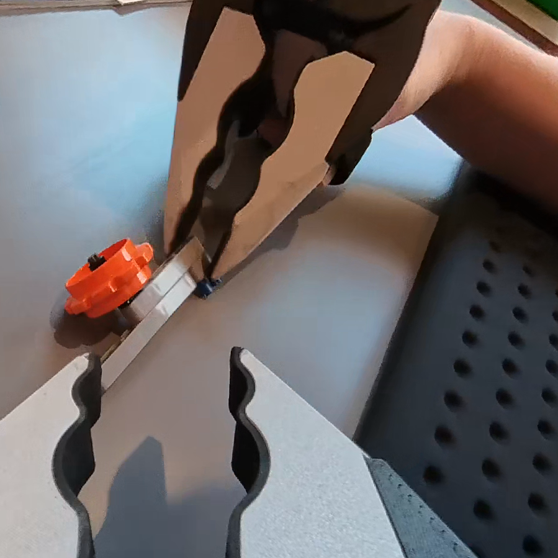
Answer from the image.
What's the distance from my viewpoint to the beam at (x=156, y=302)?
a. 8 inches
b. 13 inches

a

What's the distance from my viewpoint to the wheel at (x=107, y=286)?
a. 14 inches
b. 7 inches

b

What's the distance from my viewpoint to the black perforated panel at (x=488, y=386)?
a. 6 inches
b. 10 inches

b

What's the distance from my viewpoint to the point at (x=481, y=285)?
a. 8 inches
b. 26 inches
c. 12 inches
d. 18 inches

c

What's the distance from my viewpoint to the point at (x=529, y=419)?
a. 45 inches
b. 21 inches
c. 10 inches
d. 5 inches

c

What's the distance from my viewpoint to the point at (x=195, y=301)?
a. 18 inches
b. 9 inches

b

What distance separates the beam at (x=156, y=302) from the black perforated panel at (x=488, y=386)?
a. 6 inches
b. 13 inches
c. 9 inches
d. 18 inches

a

